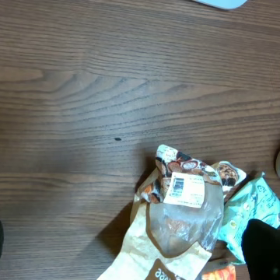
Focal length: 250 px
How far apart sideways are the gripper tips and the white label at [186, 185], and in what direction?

3.0 in to the right.

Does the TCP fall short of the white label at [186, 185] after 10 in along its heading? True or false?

False.

